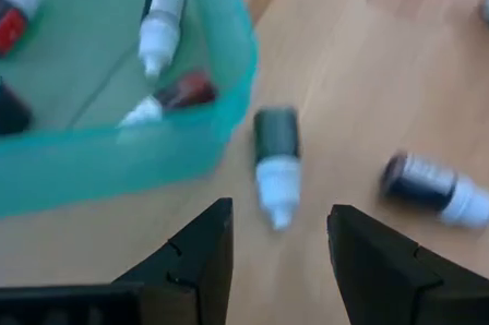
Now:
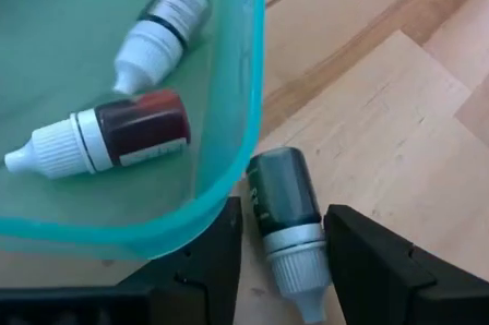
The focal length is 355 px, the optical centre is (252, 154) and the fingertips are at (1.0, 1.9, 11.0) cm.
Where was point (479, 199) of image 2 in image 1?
[397, 53]
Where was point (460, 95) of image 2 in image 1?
out of view
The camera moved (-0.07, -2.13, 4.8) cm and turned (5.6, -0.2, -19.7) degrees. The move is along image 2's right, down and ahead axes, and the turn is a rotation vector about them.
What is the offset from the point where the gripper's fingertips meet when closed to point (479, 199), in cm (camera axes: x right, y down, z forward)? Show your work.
Match in image 1: (397, 53)
Lens distortion: small
Corrected for the turn = (397, 53) rotated by (-5.6, 0.2, 19.7) degrees = (416, 142)
Parallax in x = 416 - 479 = -63 px
Pixels from centre = 416 - 252 = 164 px
Depth = (focal length × move right - pixels from centre × move ahead) / parallax = (355 × (-0.07) - 164 × 4.8) / (-63) = (-24.85 - 787.2) / (-63) = -812.05 / (-63) = 12.9 cm
Right of the camera ≈ 8.4 cm
Down from the camera ≈ 1.6 cm
From the fingertips = (right, down, depth) - fingertips = (8.4, 1.6, 12.9) - (1.0, 1.9, 11.0) = (7.4, -0.3, 1.9) cm
Is that point where the fingertips would close? no
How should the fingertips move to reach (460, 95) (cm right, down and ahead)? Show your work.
Match in image 1: out of view, so can't triangulate
Estimated depth ≈ 14.0 cm
Right of the camera = (x - centre x) × depth / focal length = (460 - 252) × 14.0 / 355 = 8.2 cm
Down from the camera = (y - centre y) × depth / focal length = (95 - 154) × 14.0 / 355 = -2.3 cm
From the fingertips = (right, down, depth) - fingertips = (8.2, -2.3, 14.0) - (1.0, 1.9, 11.0) = (7.2, -4.2, 3.0) cm
Is that point where the fingertips would close? no
